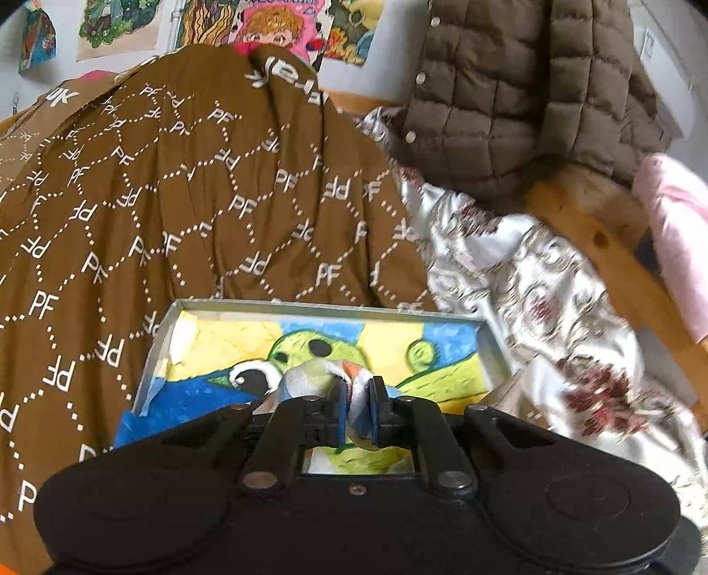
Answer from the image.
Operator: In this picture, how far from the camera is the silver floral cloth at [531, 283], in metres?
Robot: 0.43
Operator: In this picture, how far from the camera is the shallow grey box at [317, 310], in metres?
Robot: 0.35
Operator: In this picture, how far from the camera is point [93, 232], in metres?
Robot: 0.25
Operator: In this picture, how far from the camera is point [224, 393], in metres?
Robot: 0.29
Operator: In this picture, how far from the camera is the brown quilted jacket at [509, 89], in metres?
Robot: 0.47
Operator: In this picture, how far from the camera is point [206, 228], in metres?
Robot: 0.36
